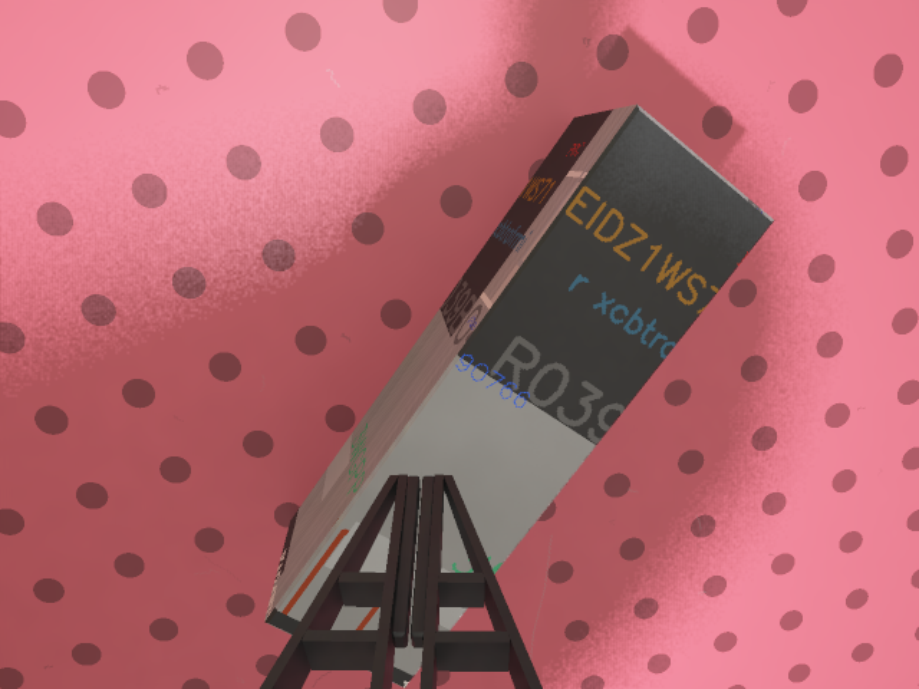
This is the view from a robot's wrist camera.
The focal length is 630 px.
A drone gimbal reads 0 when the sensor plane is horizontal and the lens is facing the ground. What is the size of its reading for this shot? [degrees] 18 deg
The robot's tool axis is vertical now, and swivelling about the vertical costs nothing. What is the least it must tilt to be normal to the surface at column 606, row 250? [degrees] 0 deg
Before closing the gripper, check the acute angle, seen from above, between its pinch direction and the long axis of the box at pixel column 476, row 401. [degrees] 54 deg
